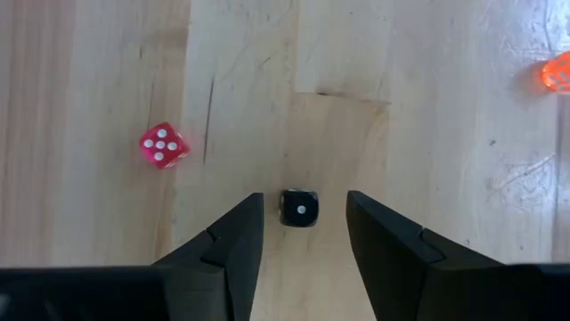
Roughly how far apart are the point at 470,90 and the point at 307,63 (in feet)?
0.258

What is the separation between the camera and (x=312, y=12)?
127 millimetres

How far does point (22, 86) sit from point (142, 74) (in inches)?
1.77

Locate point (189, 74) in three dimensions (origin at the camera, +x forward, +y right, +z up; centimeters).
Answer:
(12.0, -3.8, 3.5)

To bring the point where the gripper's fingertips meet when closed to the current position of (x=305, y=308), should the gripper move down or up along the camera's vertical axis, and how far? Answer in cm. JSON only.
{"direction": "down", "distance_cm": 4.4}

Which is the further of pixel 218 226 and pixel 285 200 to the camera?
pixel 285 200

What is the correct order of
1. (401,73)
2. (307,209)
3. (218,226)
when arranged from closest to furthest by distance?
(218,226)
(307,209)
(401,73)

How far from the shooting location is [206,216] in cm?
11.9

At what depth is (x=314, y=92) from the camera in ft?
0.414

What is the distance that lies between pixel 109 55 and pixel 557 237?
0.715 ft

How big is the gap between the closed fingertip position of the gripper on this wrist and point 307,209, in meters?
0.002

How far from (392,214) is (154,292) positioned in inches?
2.74

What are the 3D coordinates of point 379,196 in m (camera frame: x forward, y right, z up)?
(0.128, 0.043, -0.016)

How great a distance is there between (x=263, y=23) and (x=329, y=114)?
4.8 centimetres

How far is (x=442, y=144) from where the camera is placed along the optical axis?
0.133 m

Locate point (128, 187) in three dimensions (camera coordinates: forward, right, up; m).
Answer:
(0.115, -0.061, -0.011)

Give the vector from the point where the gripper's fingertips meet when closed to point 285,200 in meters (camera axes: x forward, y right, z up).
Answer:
(0.003, -0.009, 0.003)

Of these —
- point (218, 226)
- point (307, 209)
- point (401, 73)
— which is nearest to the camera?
point (218, 226)

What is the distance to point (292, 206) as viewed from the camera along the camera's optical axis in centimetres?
11.0

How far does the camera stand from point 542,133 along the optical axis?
0.140 m

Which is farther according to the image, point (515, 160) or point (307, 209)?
point (515, 160)

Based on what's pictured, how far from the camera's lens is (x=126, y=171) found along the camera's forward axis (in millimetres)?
116

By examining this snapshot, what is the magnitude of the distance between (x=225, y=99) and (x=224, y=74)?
11 mm

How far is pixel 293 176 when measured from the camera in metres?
0.124

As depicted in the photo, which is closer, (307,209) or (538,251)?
(307,209)

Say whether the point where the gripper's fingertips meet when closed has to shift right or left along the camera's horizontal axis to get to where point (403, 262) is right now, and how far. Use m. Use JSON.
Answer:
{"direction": "right", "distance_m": 0.019}

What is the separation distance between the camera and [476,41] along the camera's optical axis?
5.39 inches
